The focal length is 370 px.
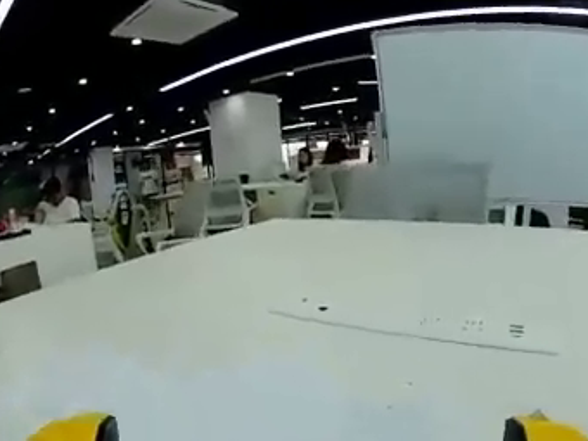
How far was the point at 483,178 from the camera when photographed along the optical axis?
2.868 ft

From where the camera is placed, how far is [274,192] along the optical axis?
3.623 meters

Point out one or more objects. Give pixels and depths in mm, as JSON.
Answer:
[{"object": "large whiteboard", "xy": [504, 113], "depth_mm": 980}]

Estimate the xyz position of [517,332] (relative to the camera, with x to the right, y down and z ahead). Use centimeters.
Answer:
(20.2, 9.7, 27.1)

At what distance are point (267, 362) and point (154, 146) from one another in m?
5.445

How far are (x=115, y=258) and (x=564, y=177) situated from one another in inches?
102.40

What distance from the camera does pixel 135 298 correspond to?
472 millimetres

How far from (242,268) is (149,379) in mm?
339

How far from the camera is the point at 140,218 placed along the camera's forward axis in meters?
2.533

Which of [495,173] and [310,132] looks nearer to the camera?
[495,173]

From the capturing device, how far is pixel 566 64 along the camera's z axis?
0.853m

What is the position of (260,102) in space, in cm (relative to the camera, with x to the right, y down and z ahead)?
(-51.6, -178.7, 530.4)

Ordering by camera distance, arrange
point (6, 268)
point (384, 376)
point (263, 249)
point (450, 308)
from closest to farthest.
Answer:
1. point (384, 376)
2. point (450, 308)
3. point (263, 249)
4. point (6, 268)

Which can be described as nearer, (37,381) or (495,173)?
(37,381)

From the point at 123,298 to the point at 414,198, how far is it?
0.812m

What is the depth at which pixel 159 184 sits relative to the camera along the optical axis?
5.024 meters

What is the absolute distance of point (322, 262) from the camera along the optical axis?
0.586 meters

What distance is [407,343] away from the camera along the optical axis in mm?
287
